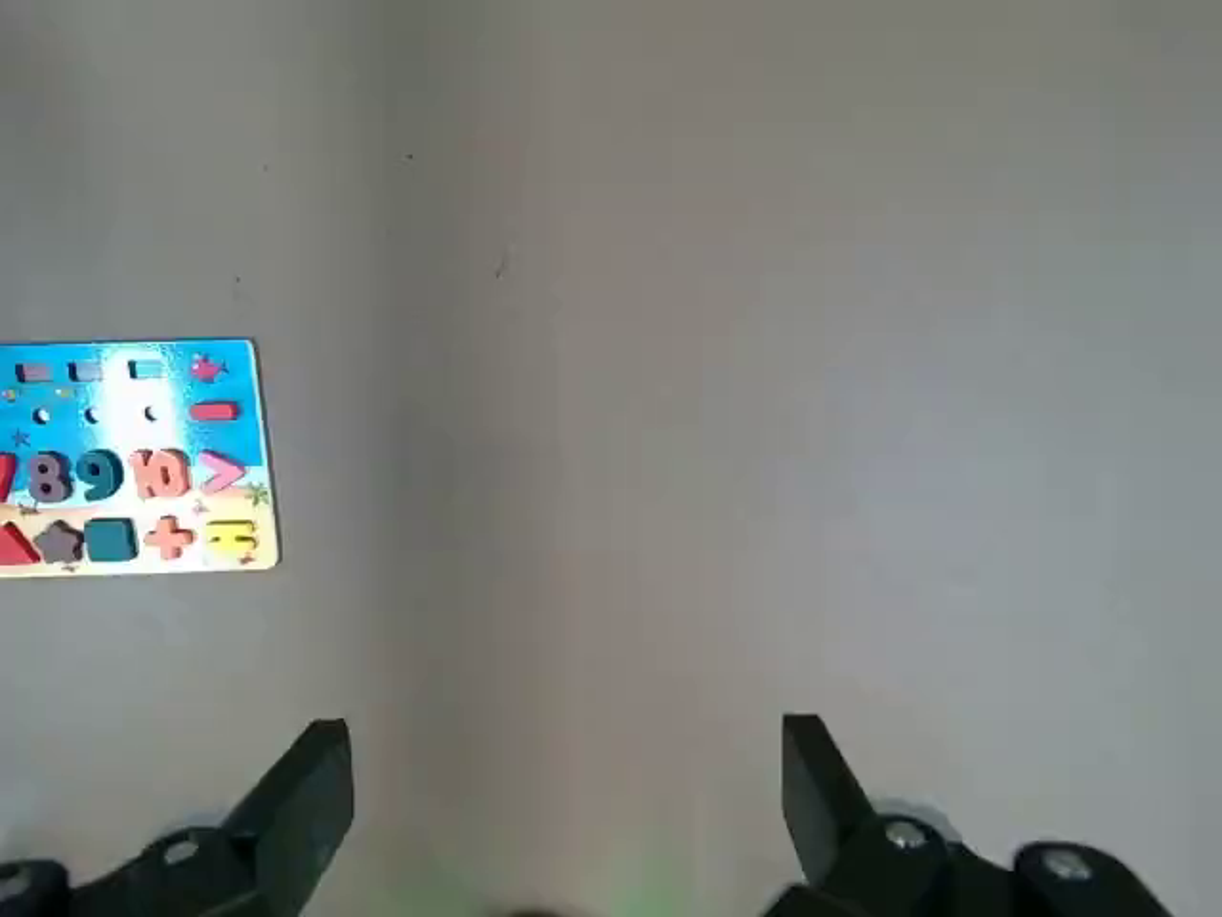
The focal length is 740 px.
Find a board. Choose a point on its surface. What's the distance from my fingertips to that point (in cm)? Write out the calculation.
Where the fingertips would meet: pixel (572, 721), depth ≈ 15.6 cm
Board: pixel (134, 440), depth ≈ 55.5 cm
Ahead = object depth - fingertip depth = 55.5 - 15.6 = 39.9 cm
Right of the fingertips ≈ -35.4 cm
Down from the fingertips ≈ -7.1 cm
Total distance = √(ahead² + right² + down²) = √(39.9² + (-35.4)² + (-7.1)²) = 53.8 cm
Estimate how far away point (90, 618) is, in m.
0.586
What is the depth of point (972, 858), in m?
0.103
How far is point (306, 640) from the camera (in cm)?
59.2
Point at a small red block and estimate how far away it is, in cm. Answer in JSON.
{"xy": [210, 409], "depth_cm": 55.3}
